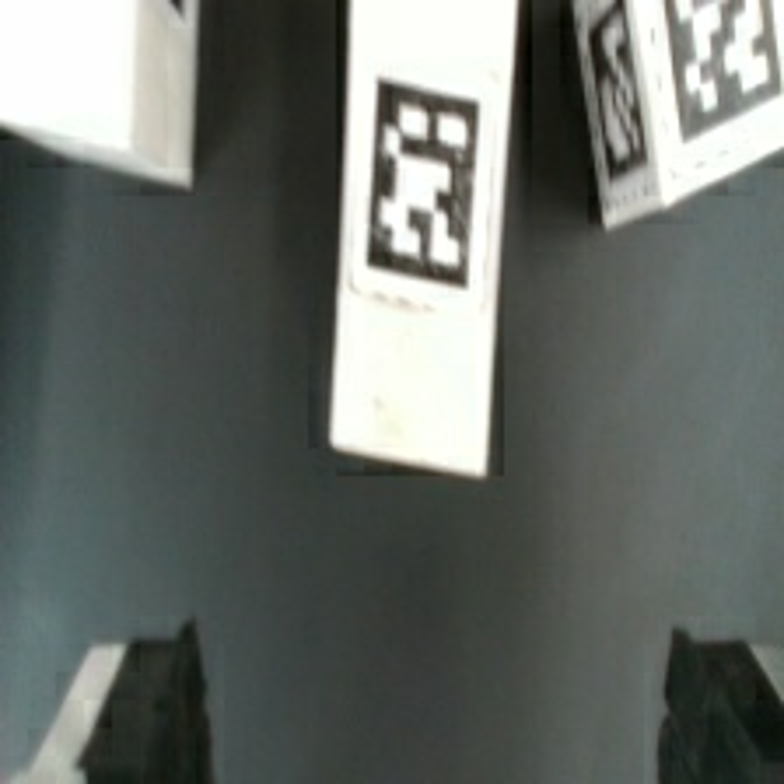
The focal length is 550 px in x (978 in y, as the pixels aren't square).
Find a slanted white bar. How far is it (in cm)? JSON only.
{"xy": [428, 78], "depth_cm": 10.3}
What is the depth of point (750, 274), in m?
0.135
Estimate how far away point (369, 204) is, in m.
0.104
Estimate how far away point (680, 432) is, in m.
0.137
